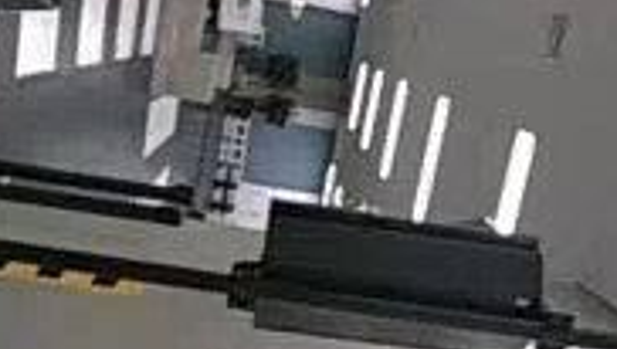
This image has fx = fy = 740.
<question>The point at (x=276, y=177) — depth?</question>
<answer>About 10.374 meters from the camera.</answer>
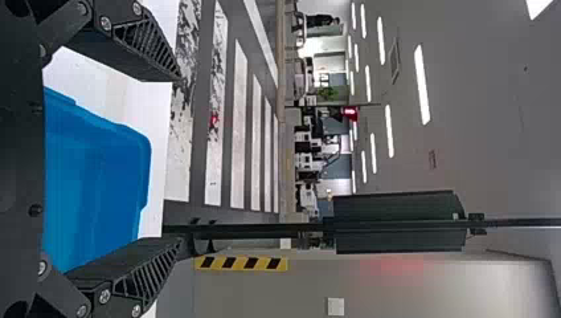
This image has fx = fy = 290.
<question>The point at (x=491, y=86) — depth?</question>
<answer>About 2.677 meters from the camera.</answer>
